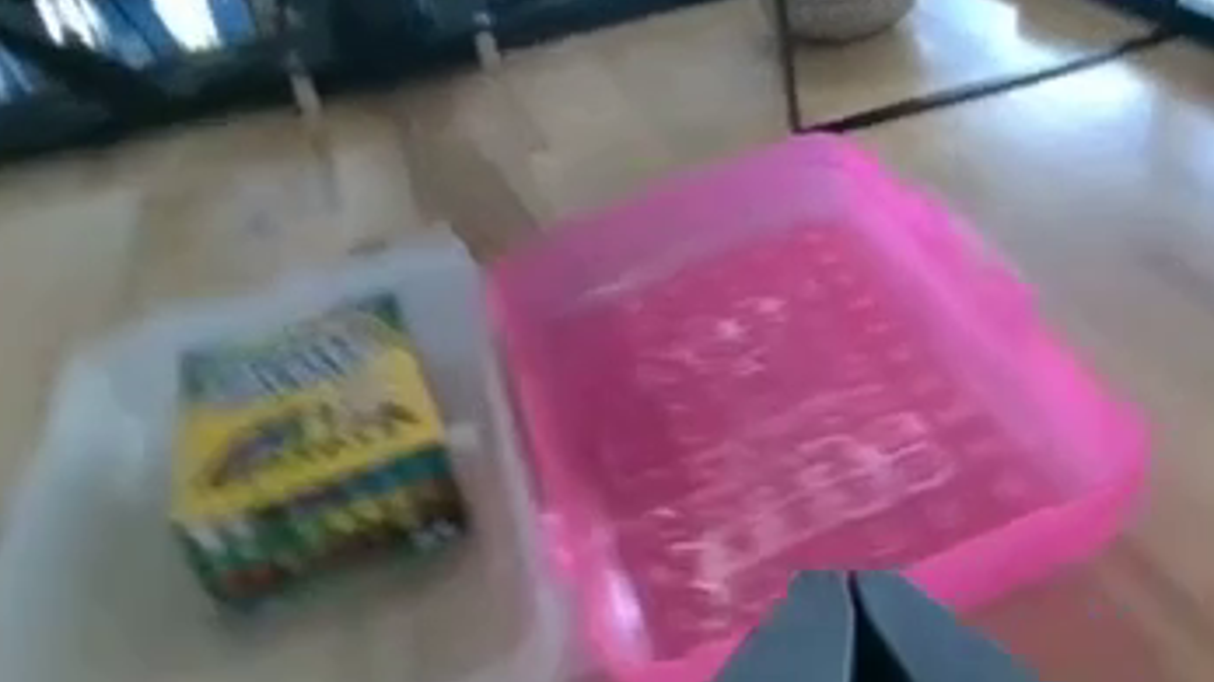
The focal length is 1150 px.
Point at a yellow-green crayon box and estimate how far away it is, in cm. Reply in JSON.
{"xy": [316, 484], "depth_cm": 29.8}
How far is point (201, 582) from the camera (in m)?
0.316
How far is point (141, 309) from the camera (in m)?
0.464
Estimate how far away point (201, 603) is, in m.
0.310
